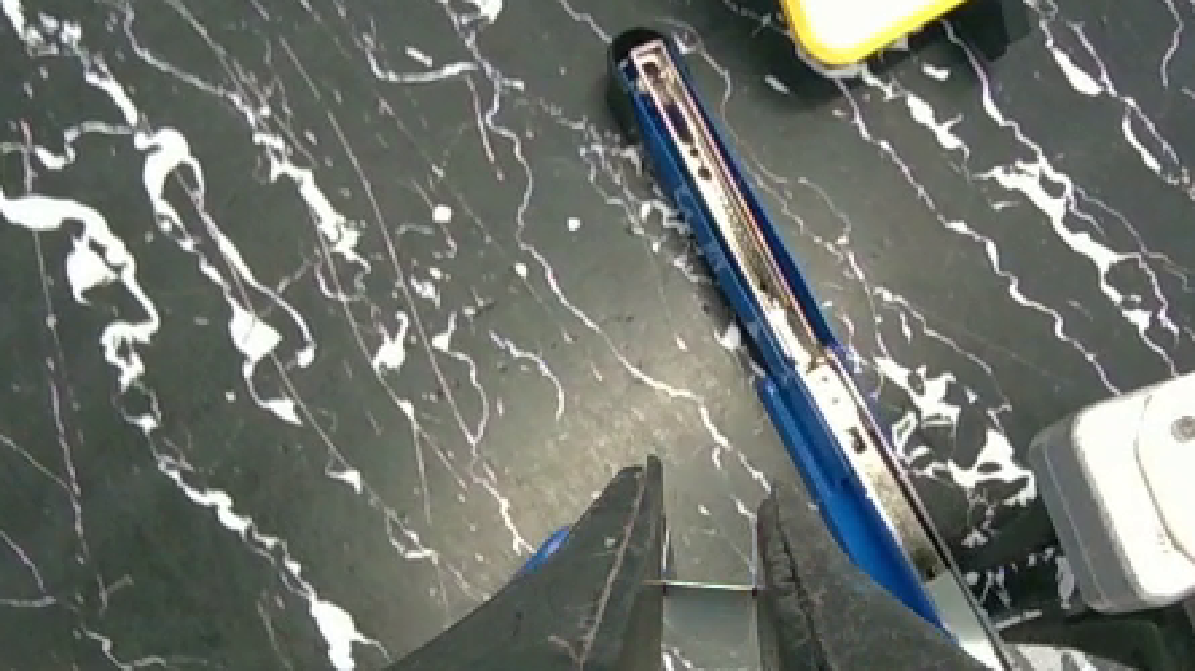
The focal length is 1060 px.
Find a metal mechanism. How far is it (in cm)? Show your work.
Pixel: (876, 513)
Edges: (762, 384), (840, 342)
Size in pixels = √((840 - 762)² + (384 - 342)²) = 89 px
Actual size ≈ 3.4 cm
Depth = focal length · actual size / size in pixels = 1060 · 3.4 / 89 = 40.5 cm
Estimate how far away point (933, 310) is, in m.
0.42
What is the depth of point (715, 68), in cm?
42.5
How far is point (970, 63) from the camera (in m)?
0.45
